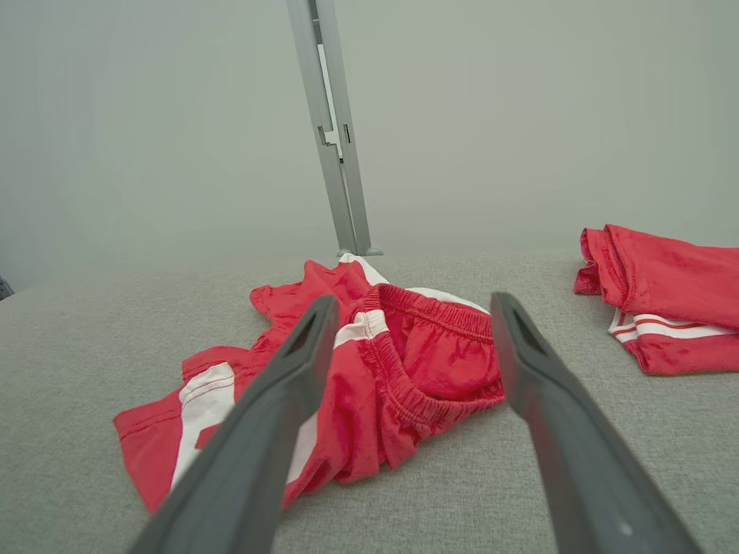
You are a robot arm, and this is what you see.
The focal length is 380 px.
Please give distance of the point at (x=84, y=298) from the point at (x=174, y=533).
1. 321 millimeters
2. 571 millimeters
2. 571 millimeters
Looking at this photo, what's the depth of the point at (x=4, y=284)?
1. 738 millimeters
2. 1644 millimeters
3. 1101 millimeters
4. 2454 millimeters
3. 1101 millimeters
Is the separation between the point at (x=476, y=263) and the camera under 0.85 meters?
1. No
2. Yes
2. Yes
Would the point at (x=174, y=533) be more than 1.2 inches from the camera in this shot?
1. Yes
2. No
1. Yes
